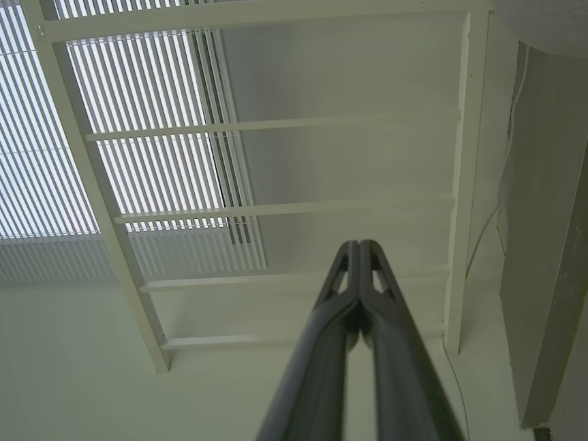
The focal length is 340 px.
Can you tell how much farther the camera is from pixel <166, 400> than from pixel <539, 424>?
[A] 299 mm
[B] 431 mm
A
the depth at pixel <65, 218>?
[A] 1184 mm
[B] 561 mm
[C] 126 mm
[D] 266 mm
A
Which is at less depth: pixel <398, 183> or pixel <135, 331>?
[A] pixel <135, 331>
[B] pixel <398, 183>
B
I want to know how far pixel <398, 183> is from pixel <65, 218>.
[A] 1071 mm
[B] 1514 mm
A
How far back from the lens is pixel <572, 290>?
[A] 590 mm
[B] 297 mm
A
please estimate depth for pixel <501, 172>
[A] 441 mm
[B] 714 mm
B
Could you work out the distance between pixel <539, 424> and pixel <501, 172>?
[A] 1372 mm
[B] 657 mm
B
